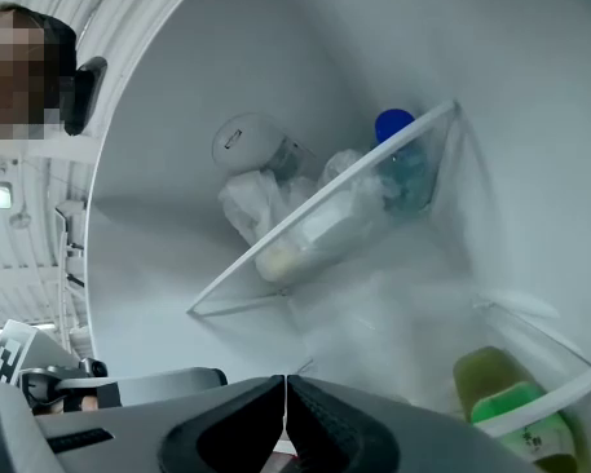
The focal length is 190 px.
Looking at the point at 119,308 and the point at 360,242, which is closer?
the point at 119,308

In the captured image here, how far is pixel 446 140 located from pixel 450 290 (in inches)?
10.95

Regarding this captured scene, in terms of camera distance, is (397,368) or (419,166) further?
(397,368)

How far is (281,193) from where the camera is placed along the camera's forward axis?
0.319 m

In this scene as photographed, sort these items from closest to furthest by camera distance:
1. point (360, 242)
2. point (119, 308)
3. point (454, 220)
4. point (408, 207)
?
point (119, 308)
point (454, 220)
point (408, 207)
point (360, 242)

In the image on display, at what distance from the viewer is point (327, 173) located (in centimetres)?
24.9

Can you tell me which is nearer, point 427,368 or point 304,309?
point 427,368

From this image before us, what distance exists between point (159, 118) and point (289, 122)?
191mm

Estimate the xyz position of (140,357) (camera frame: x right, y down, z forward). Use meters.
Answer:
(-0.188, 0.137, 0.167)

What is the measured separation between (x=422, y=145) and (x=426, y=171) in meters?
0.044

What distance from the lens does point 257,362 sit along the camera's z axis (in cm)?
31.2

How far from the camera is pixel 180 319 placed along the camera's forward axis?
0.247 metres

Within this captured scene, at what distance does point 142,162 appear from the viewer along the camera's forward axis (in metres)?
0.249

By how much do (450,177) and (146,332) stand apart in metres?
0.417

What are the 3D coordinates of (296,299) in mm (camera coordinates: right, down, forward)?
(4, 159, 482)

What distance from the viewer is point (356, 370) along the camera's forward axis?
14.44 inches

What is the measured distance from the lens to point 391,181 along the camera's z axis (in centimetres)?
22.2

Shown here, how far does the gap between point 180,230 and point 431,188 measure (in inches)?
16.23

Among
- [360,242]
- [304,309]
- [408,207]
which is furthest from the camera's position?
[304,309]

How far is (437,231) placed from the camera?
337 millimetres

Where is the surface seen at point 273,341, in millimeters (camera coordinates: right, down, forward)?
(-46, 221, 374)

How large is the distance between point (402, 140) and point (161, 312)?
0.334 metres

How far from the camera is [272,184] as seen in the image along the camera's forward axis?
1.086 feet
